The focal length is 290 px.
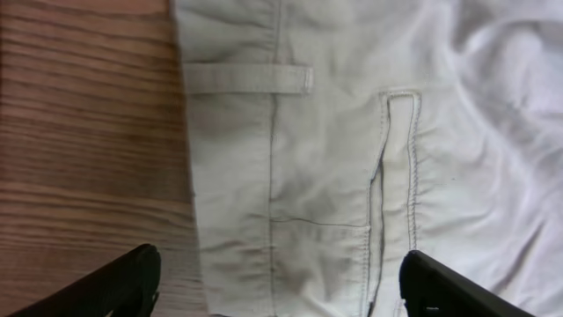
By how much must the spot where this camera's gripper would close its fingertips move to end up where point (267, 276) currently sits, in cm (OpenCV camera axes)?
(-1.0, 5.0, 11.1)

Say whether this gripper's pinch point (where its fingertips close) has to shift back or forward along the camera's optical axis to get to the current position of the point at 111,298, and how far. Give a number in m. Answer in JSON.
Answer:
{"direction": "back", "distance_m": 0.025}

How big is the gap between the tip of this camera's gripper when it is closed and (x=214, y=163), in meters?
0.11

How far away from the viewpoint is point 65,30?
0.16 m

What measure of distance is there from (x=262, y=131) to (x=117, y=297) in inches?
5.08

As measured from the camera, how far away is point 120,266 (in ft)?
0.25

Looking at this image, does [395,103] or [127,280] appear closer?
[127,280]

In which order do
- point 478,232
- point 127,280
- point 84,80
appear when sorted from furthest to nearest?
point 478,232 → point 84,80 → point 127,280

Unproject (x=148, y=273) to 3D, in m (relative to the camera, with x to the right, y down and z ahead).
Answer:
(-0.042, 0.035, 0.088)

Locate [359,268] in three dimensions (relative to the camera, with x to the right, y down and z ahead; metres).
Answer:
(0.056, 0.080, 0.210)

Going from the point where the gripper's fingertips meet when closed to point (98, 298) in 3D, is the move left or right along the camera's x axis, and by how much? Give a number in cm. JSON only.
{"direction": "left", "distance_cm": 4.1}

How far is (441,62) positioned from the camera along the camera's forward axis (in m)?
0.19

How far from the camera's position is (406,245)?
0.21 m

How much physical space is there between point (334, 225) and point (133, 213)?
13.6 cm

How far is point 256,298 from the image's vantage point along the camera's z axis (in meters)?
0.21

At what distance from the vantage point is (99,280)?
0.223ft

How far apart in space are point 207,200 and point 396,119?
5.50 inches

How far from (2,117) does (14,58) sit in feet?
0.12

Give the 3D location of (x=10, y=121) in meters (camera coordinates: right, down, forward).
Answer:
(-0.160, -0.022, 0.167)

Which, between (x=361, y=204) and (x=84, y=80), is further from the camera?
(x=361, y=204)

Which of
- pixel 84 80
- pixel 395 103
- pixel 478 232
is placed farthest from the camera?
pixel 478 232

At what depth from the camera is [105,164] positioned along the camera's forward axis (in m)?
0.18

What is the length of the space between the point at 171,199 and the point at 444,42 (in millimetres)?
210

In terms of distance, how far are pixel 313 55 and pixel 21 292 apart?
0.24 meters

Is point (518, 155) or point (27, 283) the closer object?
point (27, 283)

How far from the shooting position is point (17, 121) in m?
0.17

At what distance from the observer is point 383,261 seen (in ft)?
0.69
